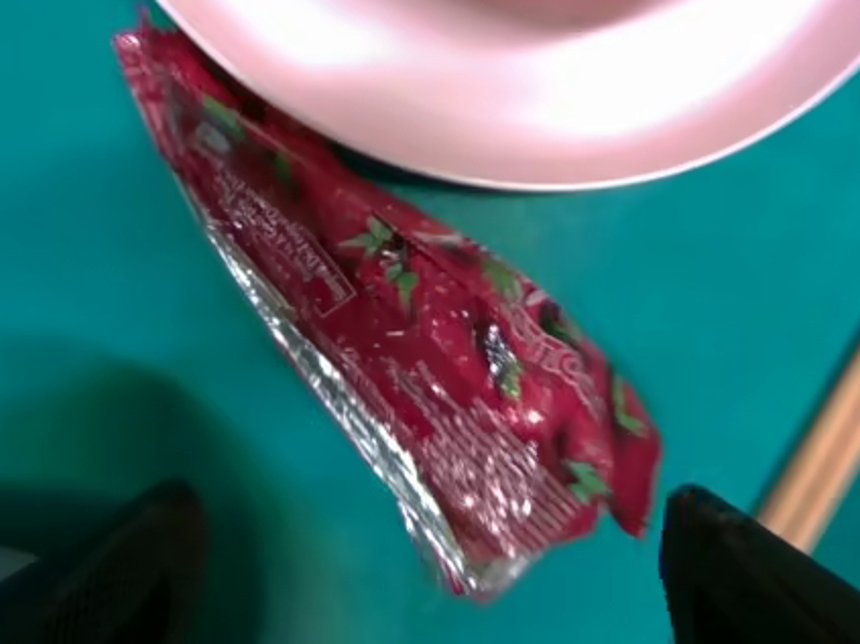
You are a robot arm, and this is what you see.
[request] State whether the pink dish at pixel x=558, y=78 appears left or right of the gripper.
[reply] It's right for the pink dish at pixel x=558, y=78.
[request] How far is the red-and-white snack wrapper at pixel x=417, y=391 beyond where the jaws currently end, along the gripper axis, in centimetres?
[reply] 3.0 centimetres forward.
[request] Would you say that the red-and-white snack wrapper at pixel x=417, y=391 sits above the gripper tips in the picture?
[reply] Yes.
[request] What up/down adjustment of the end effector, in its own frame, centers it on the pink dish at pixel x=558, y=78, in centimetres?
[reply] It's 4.9 centimetres up.
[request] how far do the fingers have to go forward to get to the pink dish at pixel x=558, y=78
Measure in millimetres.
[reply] About 73 millimetres, forward only.
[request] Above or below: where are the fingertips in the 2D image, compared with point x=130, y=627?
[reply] In the 2D image, the fingertips are above point x=130, y=627.
